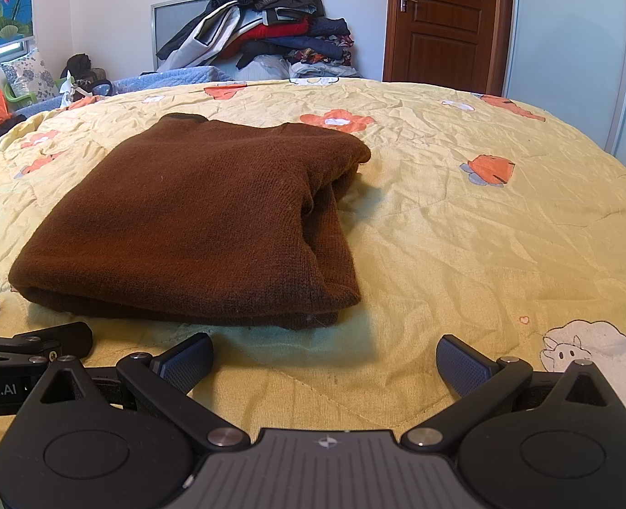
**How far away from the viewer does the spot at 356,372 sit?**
13.4 cm.

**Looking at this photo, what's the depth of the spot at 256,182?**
16.3 cm.

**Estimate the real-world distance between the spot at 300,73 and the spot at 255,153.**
194.8 cm.

